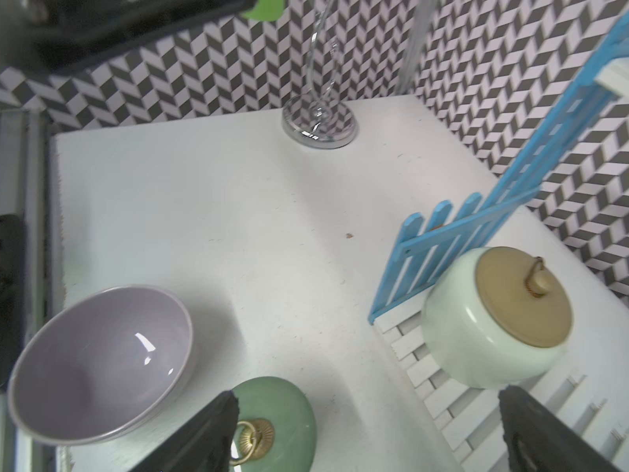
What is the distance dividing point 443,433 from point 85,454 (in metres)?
0.332

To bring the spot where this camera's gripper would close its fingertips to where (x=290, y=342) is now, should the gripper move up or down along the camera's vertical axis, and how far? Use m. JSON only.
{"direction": "down", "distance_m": 0.062}

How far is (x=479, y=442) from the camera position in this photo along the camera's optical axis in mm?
257

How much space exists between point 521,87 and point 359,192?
34.1 centimetres

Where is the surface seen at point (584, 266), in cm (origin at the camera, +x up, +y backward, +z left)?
(-5.0, -41.2, -48.3)

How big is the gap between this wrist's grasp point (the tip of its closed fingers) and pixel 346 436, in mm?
218

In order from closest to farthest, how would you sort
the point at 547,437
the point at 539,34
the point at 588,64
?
the point at 547,437 < the point at 588,64 < the point at 539,34

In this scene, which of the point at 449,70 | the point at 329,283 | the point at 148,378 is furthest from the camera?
the point at 449,70

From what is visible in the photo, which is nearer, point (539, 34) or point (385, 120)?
point (539, 34)

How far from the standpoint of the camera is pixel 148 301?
0.275 meters

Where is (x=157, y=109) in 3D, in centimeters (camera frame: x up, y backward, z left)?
(21.7, -54.0, 28.7)

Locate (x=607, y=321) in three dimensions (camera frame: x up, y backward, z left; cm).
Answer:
(-13.0, -36.7, -47.8)

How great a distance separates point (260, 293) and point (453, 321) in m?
0.225

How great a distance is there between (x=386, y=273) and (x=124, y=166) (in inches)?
16.64

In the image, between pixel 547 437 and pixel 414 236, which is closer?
pixel 547 437

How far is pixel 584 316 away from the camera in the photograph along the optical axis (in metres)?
0.367

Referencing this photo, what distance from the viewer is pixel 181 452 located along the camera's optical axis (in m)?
0.068

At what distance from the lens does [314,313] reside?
0.330 meters

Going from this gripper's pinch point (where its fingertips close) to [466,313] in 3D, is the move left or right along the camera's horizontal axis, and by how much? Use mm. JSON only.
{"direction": "right", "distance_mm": 124}

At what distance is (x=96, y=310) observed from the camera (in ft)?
0.875

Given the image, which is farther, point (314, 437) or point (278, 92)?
point (278, 92)

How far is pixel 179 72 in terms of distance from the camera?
51.8cm

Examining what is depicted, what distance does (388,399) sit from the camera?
0.279 m

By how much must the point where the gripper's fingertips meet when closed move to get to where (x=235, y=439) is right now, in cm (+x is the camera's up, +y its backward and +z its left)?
(-7.4, -9.0, 6.9)

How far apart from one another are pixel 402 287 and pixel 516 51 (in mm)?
458

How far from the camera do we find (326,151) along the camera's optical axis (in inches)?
20.46

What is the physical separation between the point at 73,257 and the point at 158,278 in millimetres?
100
